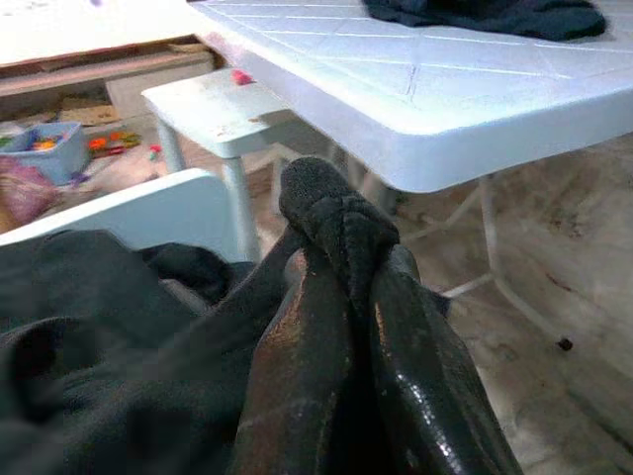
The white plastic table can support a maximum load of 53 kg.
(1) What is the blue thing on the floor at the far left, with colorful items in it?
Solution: A plastic basket
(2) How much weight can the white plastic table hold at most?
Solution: The white plastic table can hold at most 53 kg.
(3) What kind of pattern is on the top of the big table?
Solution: Crossing straight lines
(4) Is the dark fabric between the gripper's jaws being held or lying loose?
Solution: Held, pinched together
(5) I need the depth offset of point 343,28 relative to the black clothing @ 332,194, please. Give it in cm. A rough figure will do.
Solution: 40 cm
